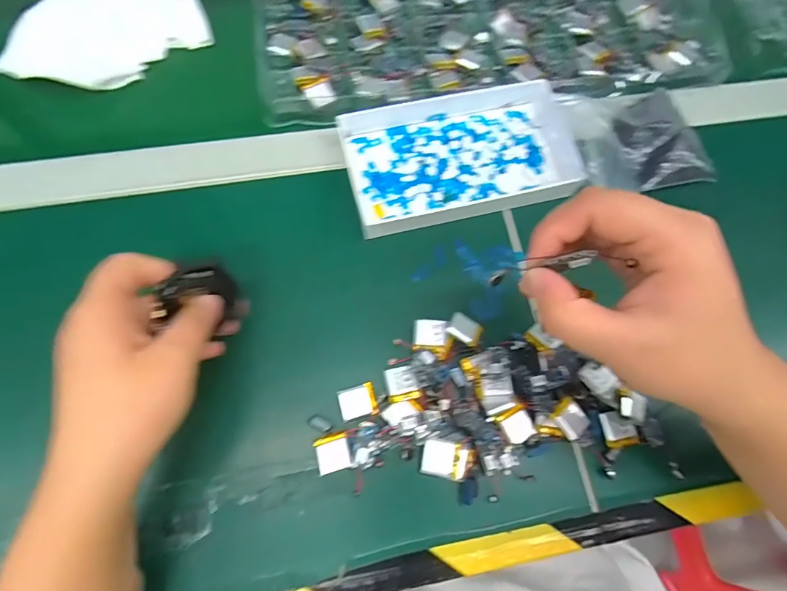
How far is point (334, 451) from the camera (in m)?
0.276
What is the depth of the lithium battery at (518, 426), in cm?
28.5
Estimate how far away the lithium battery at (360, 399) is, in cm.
28.8
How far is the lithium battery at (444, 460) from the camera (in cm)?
27.5
